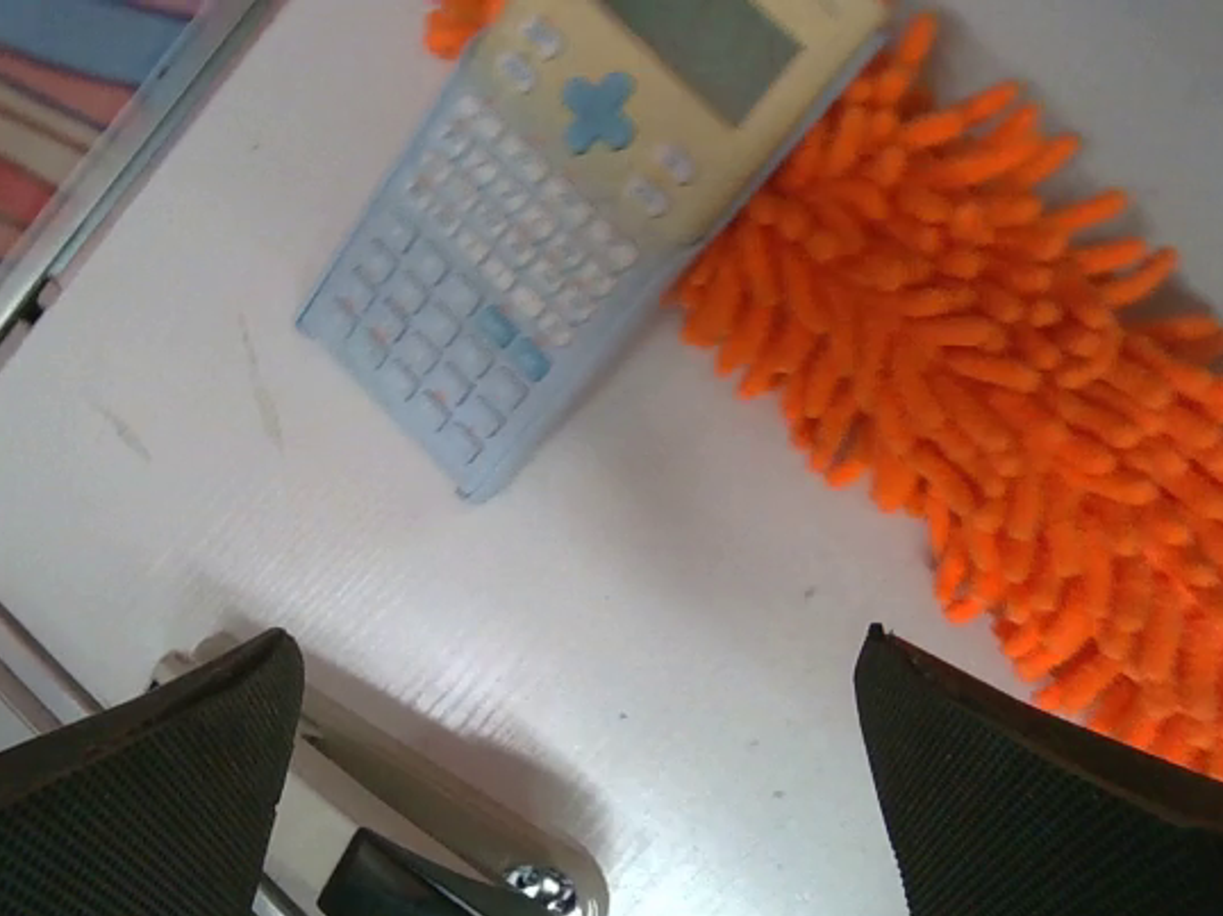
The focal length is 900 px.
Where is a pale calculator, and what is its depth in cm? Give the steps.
Position in the image: (587, 205)
Opposite edges: (457, 65), (687, 262)
Size in pixels = sqrt((687 - 457)^2 + (262 - 65)^2) = 303 px
Real size: about 7.9 cm
Depth = focal length * real size / size in pixels = 900 * 7.9 / 303 = 23.5 cm
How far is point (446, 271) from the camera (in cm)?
24.2
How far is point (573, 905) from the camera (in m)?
0.26
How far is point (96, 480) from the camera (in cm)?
29.2
